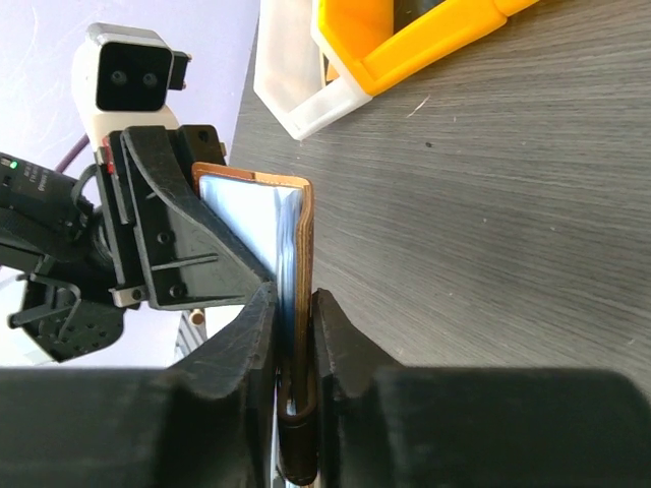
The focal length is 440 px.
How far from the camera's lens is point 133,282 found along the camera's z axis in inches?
9.45

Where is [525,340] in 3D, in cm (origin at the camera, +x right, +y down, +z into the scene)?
(10.9, 5.3, 24.6)

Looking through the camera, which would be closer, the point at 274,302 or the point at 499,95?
the point at 274,302

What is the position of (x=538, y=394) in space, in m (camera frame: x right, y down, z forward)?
(0.016, 0.011, 0.034)

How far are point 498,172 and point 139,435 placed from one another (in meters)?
0.275

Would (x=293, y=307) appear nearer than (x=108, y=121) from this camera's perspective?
Yes

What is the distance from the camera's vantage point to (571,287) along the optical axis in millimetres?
229

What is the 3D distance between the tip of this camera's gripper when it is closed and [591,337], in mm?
158

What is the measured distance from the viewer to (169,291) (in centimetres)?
23.3

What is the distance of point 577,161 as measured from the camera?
0.767 ft

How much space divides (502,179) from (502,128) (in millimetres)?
32

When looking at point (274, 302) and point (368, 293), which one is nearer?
point (274, 302)

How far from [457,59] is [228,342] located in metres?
0.289

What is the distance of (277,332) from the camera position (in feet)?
0.379

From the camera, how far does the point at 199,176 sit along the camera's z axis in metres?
0.227

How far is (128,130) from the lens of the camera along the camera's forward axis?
223mm

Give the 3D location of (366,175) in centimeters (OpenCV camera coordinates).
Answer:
(3.5, -6.0, 38.7)

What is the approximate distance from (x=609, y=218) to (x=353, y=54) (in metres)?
0.206

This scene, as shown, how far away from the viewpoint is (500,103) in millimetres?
278

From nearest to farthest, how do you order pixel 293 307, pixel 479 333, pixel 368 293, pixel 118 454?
1. pixel 118 454
2. pixel 293 307
3. pixel 479 333
4. pixel 368 293

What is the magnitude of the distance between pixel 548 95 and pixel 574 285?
107 millimetres

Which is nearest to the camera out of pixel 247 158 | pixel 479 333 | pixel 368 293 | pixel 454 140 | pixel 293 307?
pixel 293 307

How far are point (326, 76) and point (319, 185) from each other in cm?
10.8

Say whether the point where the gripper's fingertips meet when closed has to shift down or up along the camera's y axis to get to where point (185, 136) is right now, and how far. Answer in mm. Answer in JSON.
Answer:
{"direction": "up", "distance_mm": 77}

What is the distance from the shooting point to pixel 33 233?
270 mm

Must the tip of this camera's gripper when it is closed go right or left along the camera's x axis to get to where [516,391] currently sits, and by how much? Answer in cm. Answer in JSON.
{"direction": "right", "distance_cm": 2.5}

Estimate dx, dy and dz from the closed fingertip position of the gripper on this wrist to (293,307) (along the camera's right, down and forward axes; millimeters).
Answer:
(2, -1, -33)
